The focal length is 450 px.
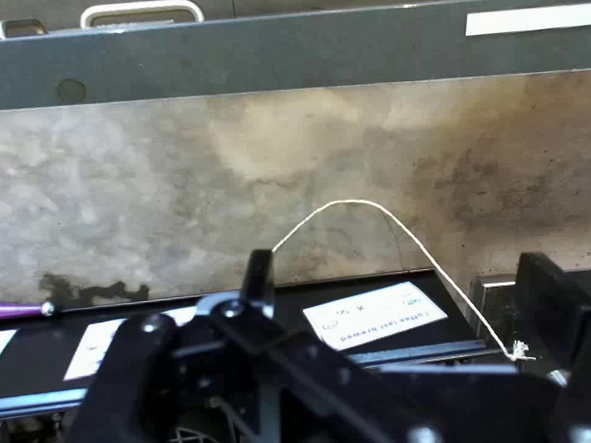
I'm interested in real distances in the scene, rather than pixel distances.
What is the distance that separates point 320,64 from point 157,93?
4.54 inches

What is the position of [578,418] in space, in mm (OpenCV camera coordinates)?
(49, 34, 76)

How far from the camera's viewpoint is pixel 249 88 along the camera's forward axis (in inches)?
12.62

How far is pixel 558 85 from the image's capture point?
12.96 inches

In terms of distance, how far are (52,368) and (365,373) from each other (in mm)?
314

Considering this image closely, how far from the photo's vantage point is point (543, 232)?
14.91 inches

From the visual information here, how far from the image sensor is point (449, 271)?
38.9 centimetres

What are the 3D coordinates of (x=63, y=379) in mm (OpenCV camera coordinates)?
(-157, 107, 312)

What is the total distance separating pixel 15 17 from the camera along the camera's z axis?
1.06 meters

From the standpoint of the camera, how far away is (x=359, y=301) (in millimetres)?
358

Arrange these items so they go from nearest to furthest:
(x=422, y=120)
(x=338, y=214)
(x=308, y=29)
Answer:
(x=308, y=29) → (x=422, y=120) → (x=338, y=214)

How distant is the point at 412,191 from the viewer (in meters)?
0.36

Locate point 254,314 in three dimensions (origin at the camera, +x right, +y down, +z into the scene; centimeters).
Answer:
(-0.9, 2.2, 10.5)

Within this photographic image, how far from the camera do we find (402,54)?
31.6 centimetres

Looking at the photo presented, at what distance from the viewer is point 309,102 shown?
32.6 cm

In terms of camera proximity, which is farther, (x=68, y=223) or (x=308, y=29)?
(x=68, y=223)

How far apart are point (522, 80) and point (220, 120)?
0.734ft

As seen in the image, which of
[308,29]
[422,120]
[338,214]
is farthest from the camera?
[338,214]

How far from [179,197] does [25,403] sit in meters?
0.17

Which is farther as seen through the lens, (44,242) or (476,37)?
(44,242)

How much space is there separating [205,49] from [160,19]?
118 mm

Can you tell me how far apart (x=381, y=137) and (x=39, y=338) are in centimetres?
30.3
